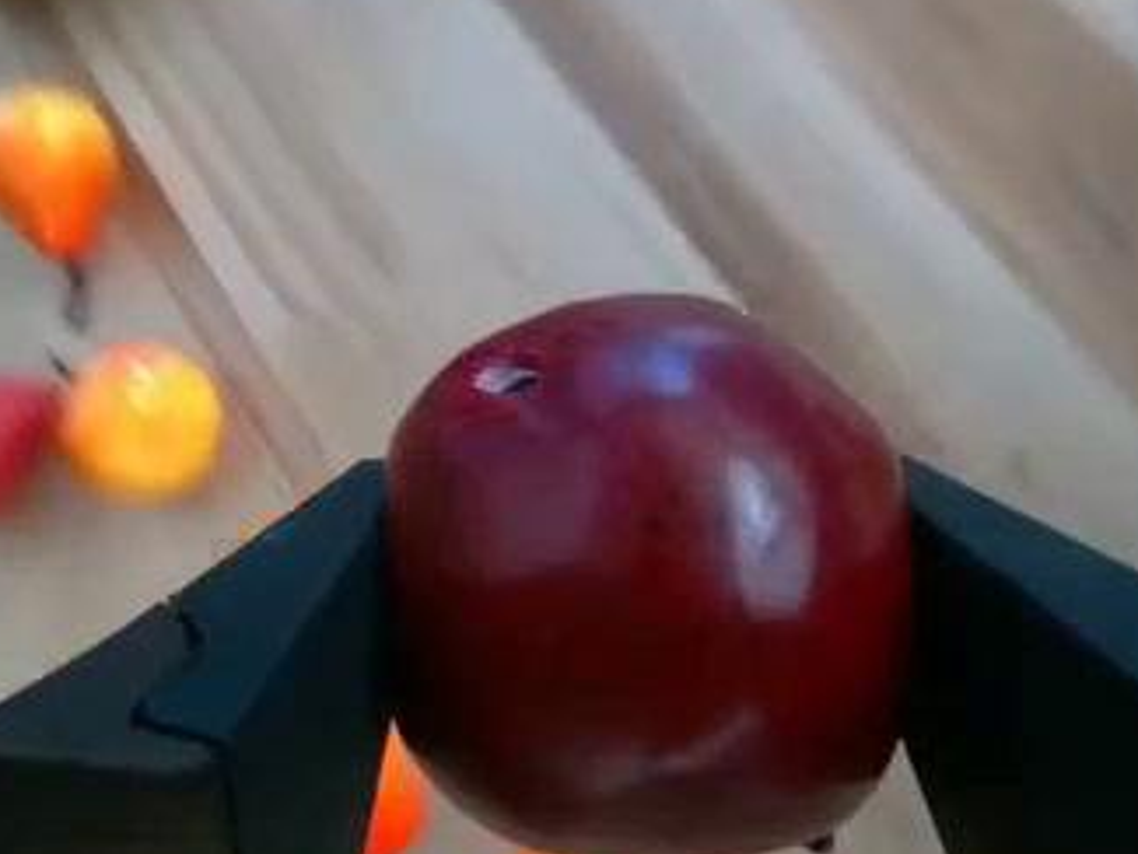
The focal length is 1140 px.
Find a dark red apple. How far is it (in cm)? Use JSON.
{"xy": [649, 572], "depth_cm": 8.0}
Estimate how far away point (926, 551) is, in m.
0.088
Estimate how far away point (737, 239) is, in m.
0.229
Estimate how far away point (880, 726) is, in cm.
8.6
